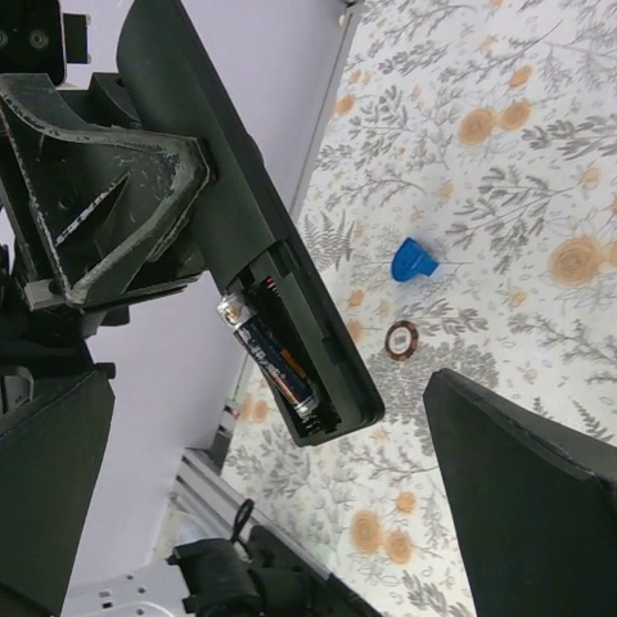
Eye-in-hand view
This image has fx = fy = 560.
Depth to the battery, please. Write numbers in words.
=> sixteen centimetres
